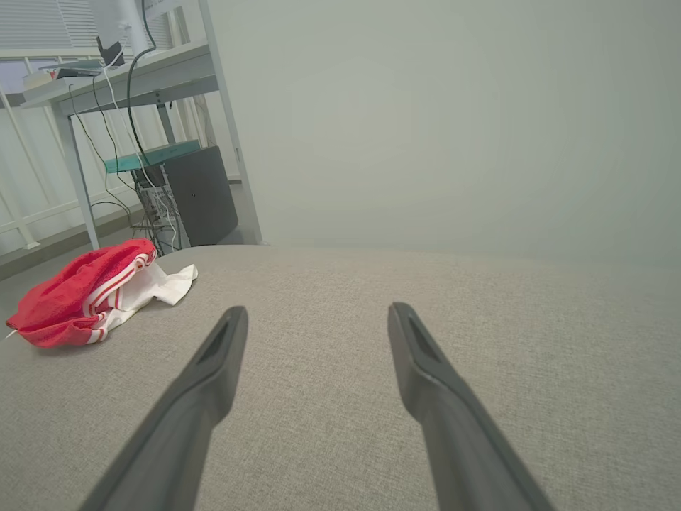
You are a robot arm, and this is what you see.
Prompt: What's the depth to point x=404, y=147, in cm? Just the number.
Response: 74.5

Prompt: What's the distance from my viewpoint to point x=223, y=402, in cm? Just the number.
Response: 7.7

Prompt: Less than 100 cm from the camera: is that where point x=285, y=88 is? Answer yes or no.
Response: Yes.

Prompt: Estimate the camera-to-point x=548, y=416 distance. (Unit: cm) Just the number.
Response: 22.0

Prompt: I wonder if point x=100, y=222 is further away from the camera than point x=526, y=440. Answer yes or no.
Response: Yes.

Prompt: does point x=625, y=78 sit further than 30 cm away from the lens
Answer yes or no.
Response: Yes.

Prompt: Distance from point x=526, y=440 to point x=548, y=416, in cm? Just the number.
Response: 2.5

